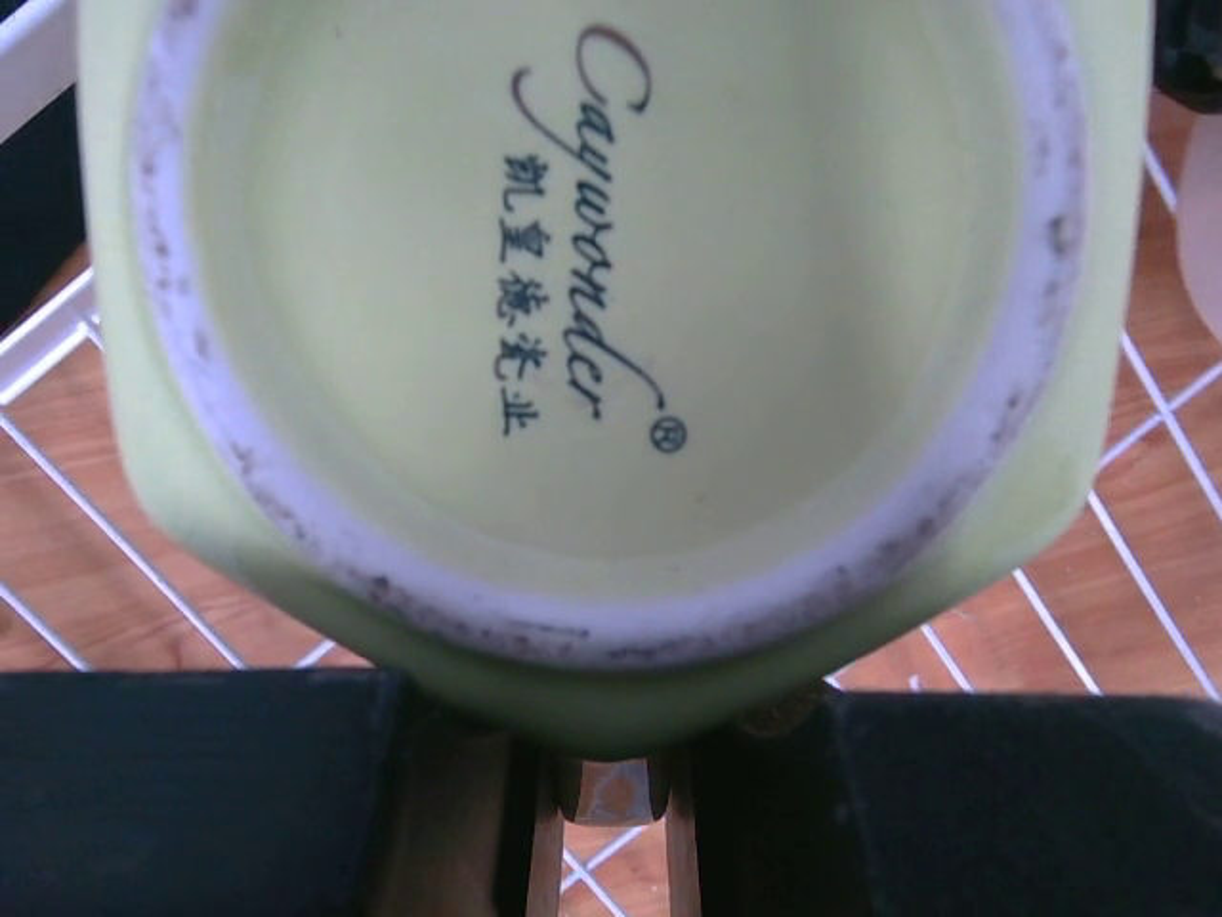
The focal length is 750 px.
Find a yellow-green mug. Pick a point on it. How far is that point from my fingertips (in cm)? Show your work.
Where the fingertips would meet: pixel (619, 558), depth: about 14.9 cm
Yellow-green mug: pixel (611, 287), depth: about 6.2 cm
Forward = object depth - fingertip depth = 6.2 - 14.9 = -8.7 cm
Right of the fingertips: about 0.0 cm
Down from the fingertips: about -3.3 cm
Straight-line distance = sqrt(forward^2 + right^2 + down^2) = sqrt((-8.7)^2 + 0.0^2 + (-3.3)^2) = 9.3 cm
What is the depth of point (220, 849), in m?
0.030
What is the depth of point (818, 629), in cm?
6.0
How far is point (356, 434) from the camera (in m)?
0.061
